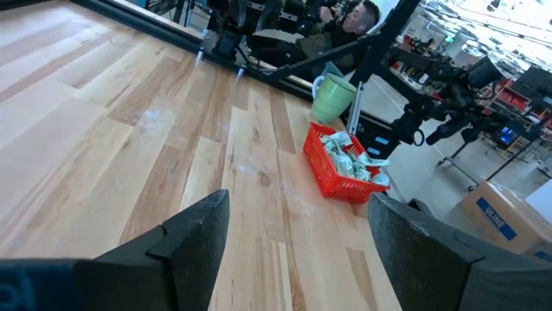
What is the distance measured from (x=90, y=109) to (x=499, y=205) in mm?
3511

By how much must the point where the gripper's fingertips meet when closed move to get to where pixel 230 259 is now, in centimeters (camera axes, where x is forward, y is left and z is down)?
(18.1, 5.9, 8.7)

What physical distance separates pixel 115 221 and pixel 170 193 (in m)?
0.07

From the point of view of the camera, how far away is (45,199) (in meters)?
0.25

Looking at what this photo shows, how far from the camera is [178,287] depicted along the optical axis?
63 millimetres

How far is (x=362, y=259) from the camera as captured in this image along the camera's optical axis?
0.38m

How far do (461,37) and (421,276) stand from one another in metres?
5.18

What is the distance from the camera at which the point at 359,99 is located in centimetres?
76.4

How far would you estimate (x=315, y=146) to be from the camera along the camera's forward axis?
49.2 centimetres

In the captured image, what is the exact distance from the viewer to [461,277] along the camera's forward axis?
2.42 inches

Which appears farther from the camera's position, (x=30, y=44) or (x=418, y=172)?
(x=418, y=172)

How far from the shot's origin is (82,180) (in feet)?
0.94

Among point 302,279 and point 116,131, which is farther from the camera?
point 116,131

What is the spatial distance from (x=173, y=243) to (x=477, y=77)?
0.98m

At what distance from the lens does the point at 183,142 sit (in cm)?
40.5

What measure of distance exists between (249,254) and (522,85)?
14.346 ft

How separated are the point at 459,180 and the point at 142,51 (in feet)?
14.22

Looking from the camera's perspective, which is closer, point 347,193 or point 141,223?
point 141,223

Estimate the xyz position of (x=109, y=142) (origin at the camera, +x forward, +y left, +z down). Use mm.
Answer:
(343, 207, -20)

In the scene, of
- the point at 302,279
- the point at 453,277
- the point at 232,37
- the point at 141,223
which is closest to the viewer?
the point at 453,277

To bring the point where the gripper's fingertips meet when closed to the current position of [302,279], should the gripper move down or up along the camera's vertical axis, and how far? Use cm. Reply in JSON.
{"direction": "down", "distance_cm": 11.6}

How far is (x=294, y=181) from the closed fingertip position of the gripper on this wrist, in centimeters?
34.5

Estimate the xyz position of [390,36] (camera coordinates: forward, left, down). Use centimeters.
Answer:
(71.6, -29.0, -31.3)

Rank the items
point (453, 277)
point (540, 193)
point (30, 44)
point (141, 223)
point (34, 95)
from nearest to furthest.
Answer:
point (453, 277)
point (141, 223)
point (34, 95)
point (30, 44)
point (540, 193)

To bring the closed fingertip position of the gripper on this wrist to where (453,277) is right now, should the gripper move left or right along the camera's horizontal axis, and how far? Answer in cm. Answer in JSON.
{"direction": "right", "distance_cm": 3.1}

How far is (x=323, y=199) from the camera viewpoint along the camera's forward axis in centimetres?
45.2

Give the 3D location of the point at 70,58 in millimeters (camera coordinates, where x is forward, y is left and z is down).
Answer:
(443, 332, -160)
